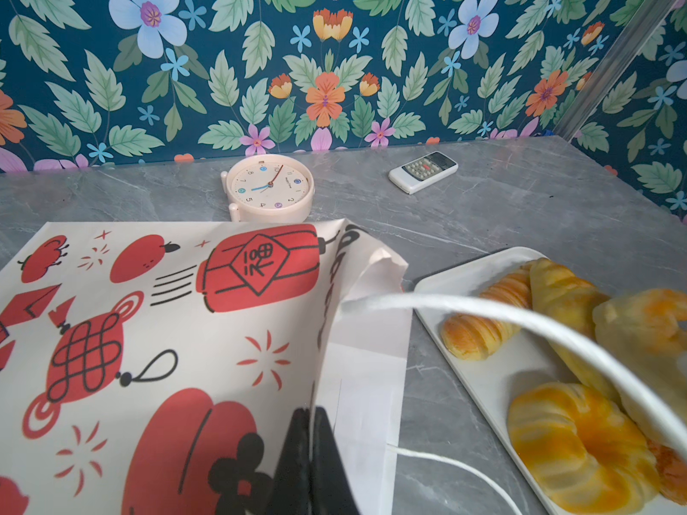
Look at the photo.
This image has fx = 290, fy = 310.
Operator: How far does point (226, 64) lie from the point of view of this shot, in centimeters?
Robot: 41.6 centimeters.
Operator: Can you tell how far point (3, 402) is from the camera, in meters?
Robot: 0.126 meters.
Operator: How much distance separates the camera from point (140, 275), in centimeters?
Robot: 16.6 centimeters.
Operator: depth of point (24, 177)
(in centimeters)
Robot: 37.6 centimeters.
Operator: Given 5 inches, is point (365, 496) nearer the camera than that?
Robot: No.
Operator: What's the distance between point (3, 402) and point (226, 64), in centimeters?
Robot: 44.6 centimeters.
